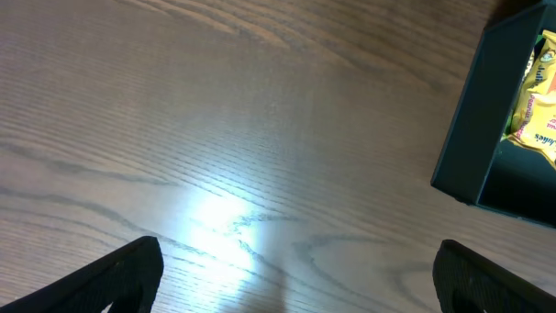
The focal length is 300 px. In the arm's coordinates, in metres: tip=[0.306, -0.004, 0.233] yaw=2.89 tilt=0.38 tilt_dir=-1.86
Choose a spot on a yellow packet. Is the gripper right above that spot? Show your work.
Yellow packet: pixel (553, 89)
Spot straight below the gripper: (291, 161)
Gap right in the image ≈ 0.236 m
Gap up in the image ≈ 0.076 m
Image right, in the arm's axes = (cos(yaw), sin(yaw)) = (cos(2.89), sin(2.89)) = (-0.969, 0.249)
Image up, in the arm's axes = (-sin(yaw), cos(yaw)) = (-0.249, -0.969)
Move = gap right * image right + gap up * image up = 0.236 * (-0.969, 0.249) + 0.076 * (-0.249, -0.969) = (-0.248, -0.015) m
Goal = tip + move = (0.306, -0.004) + (-0.248, -0.015) = (0.058, -0.019) m
Distance to move = sqrt((-0.248)^2 + (-0.015)^2) = 0.248 m
Lined up (within 0.02 m)? 0.248 >= 0.02, so no
